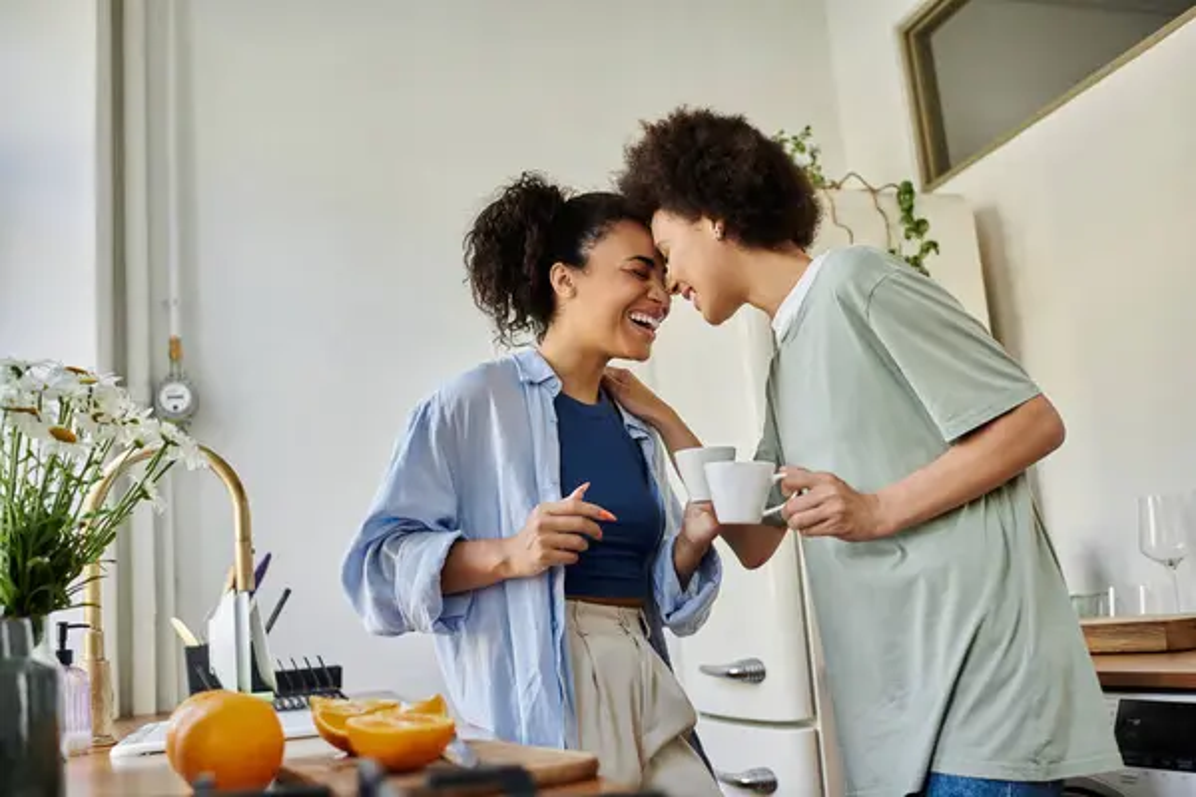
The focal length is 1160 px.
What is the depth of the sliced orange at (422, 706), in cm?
91.6
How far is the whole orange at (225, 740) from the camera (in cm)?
83.1
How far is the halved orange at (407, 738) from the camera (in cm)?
84.1
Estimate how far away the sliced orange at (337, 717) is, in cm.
92.2
